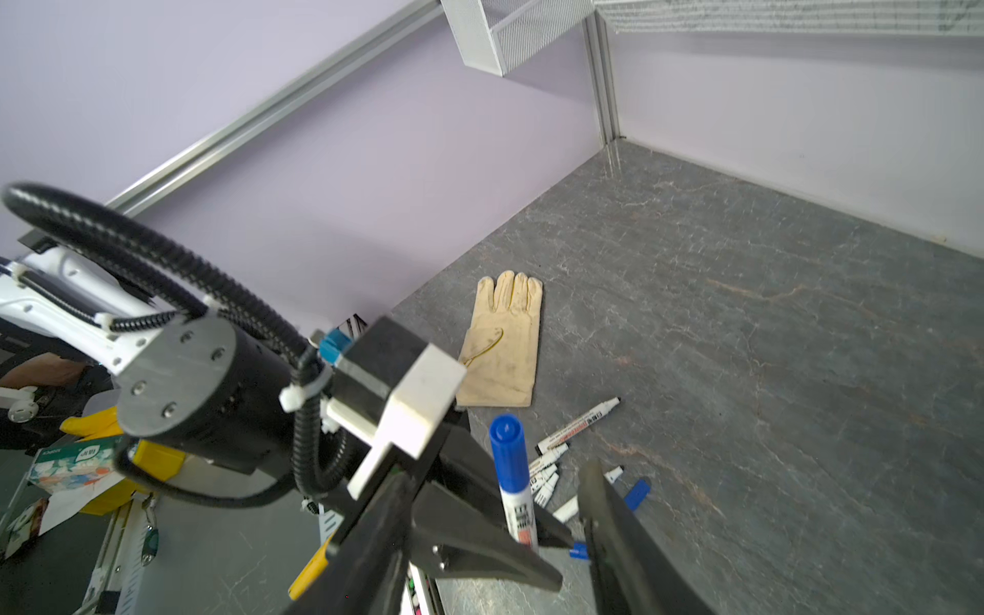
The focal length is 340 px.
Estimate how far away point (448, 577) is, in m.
0.19
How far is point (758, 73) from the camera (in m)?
0.50
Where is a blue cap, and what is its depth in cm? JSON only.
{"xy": [507, 428], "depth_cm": 13.2}
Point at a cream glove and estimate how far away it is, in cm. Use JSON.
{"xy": [504, 334], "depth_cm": 57.2}
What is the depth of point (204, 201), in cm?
55.4
